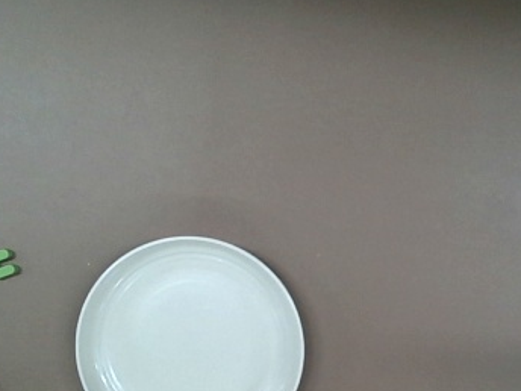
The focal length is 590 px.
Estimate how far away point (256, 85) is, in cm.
51.2
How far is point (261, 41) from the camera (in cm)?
50.8
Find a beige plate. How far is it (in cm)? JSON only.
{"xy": [190, 349], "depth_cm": 53.0}
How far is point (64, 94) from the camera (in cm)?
51.1
